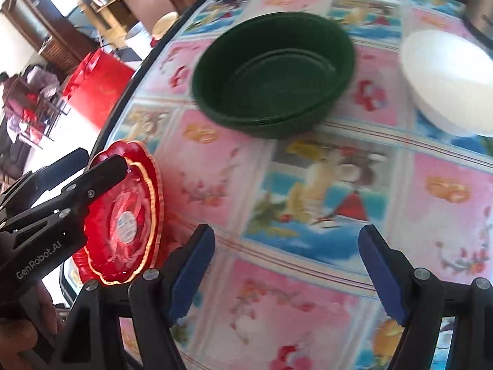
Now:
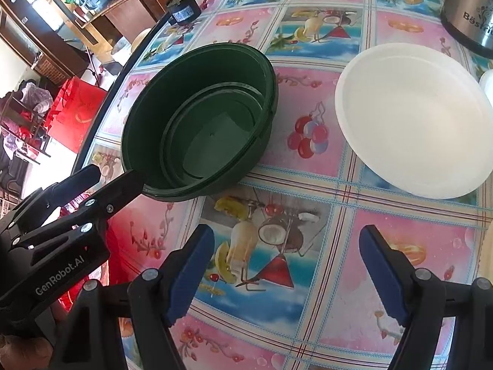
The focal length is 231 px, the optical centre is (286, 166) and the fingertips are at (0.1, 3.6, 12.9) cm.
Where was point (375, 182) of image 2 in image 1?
[427, 133]
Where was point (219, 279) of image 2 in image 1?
[291, 219]
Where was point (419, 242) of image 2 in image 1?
[463, 183]
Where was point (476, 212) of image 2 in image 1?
out of view
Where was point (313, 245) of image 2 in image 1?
[383, 181]
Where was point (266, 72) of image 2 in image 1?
[343, 38]
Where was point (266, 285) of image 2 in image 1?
[341, 220]
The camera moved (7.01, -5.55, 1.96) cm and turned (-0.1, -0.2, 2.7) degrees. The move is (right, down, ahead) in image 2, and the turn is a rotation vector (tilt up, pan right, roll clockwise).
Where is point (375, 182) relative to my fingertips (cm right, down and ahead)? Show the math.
In image 1: (427, 133)
Lens distortion: too large to triangulate
Estimated depth: about 19.0 cm
Right of the camera: about 7.7 cm
Down from the camera: about 1.4 cm
Offset = (right, down, depth) - fingertips = (7.7, 1.4, 19.0) - (0.1, 3.6, 12.9) = (7.6, -2.2, 6.1) cm
Between the fingers? no
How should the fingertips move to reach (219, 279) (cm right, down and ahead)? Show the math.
In image 1: (291, 219)
Lens distortion: too large to triangulate
Estimated depth: about 18.8 cm
Right of the camera: about -6.2 cm
Down from the camera: about 10.4 cm
Offset = (right, down, depth) - fingertips = (-6.2, 10.4, 18.8) - (0.1, 3.6, 12.9) = (-6.3, 6.8, 5.9) cm
Between the fingers? no
